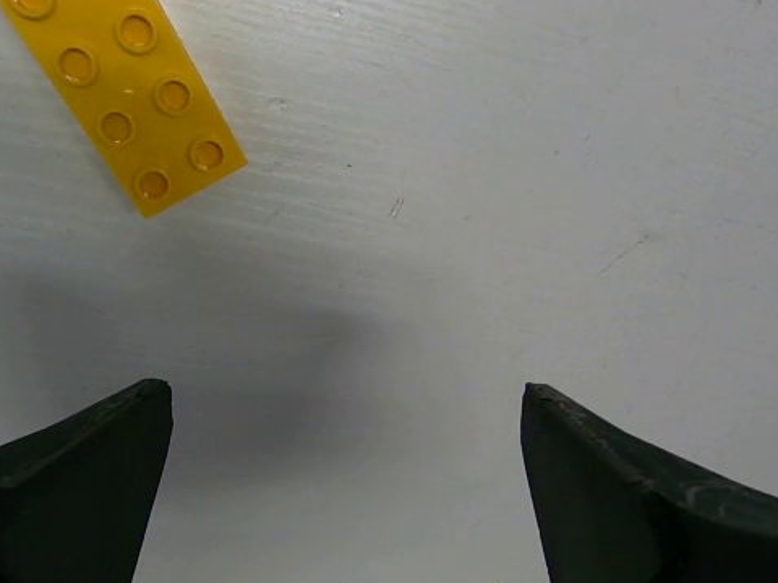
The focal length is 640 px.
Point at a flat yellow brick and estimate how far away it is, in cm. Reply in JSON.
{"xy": [115, 68], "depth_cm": 15.0}
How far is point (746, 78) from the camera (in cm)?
22.0
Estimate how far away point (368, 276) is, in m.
0.213
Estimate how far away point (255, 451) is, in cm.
23.0
